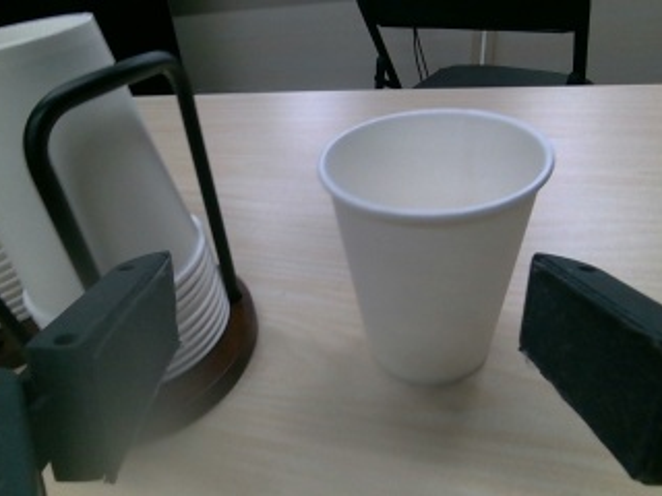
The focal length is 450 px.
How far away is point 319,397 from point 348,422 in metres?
0.017

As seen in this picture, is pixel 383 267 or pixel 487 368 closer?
pixel 383 267

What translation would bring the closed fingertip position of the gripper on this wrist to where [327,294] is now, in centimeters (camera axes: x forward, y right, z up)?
(12.1, -0.5, -1.8)

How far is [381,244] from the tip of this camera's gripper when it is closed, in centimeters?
2.9

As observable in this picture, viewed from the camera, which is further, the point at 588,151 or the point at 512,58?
the point at 512,58

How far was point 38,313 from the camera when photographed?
0.161 metres

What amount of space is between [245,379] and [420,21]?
2.966 ft

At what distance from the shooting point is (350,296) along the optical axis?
9.05 inches

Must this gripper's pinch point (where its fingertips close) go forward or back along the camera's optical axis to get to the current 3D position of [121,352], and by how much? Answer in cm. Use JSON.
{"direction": "back", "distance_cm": 4.2}

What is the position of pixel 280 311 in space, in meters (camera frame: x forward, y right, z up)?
(0.227, -0.026, -0.032)

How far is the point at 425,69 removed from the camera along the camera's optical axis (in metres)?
1.452

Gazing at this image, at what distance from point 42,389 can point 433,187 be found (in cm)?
16.2

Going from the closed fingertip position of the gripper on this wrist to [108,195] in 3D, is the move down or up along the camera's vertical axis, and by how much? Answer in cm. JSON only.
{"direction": "up", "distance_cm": 2.4}

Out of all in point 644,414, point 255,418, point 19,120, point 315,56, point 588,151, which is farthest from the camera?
point 315,56

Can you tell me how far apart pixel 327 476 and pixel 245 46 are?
5.479ft

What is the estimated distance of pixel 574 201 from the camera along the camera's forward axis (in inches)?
10.88

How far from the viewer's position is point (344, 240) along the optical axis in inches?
6.11

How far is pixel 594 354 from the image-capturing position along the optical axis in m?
0.078

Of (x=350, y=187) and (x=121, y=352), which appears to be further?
(x=350, y=187)

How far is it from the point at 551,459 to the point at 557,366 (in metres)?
0.086

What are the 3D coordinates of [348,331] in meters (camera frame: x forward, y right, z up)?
(0.211, 0.008, -0.039)

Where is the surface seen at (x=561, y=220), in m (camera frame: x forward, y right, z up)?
(0.263, 0.131, 0.016)

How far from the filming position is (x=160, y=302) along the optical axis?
86mm

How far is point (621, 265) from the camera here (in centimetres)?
22.8

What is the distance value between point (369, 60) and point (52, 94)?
151.7 centimetres

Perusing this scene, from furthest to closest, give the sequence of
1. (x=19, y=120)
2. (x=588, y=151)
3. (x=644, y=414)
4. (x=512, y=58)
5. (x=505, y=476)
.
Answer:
(x=512, y=58) > (x=588, y=151) > (x=505, y=476) > (x=19, y=120) > (x=644, y=414)

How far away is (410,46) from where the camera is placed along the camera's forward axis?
1.419m
